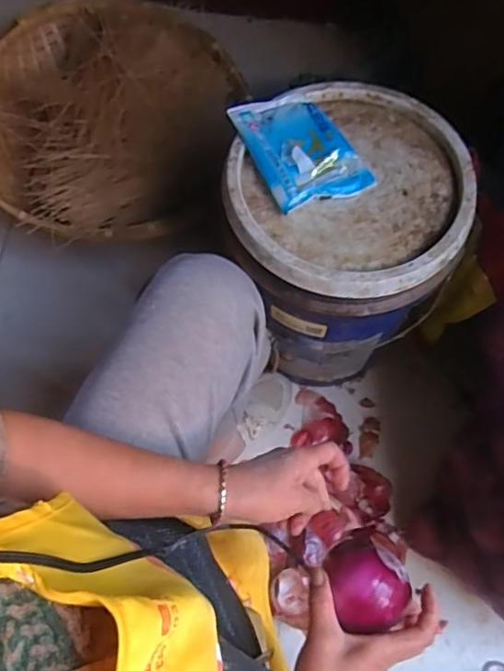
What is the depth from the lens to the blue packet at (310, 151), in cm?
69.3
